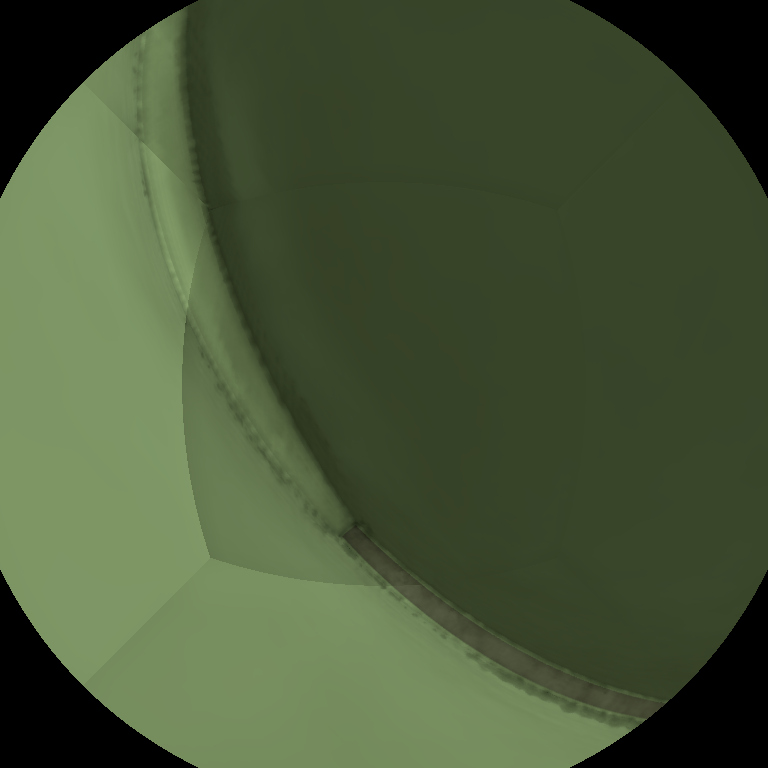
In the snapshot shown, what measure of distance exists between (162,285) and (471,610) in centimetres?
131.6

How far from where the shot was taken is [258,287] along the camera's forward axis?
1.325 ft

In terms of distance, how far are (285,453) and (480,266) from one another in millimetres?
960

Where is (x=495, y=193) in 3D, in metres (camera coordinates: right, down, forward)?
(0.050, -0.085, 0.085)

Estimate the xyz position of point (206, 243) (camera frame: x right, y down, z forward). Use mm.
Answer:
(-470, -372, 495)

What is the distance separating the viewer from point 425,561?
64.6 cm

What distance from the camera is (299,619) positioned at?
0.167 feet

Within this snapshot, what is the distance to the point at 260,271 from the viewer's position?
0.355m

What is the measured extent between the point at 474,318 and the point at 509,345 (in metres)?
0.025

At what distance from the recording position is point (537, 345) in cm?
11.4

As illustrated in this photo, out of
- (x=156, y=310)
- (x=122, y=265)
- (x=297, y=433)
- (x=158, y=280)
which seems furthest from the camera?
(x=297, y=433)

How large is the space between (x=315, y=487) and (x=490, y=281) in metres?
1.157

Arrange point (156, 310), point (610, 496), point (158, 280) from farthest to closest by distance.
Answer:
1. point (158, 280)
2. point (156, 310)
3. point (610, 496)

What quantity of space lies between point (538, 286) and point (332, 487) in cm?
122.3

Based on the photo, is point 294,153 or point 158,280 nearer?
point 294,153

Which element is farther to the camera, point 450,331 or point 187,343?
point 187,343

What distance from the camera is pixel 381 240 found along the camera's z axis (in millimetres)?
152

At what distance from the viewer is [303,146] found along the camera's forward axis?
140 millimetres

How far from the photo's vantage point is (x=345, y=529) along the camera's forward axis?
4.457ft

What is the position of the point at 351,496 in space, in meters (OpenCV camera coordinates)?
(-0.119, 0.413, 0.876)

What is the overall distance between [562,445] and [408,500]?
0.324 meters

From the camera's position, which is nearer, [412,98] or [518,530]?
[412,98]

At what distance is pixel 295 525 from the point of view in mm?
211
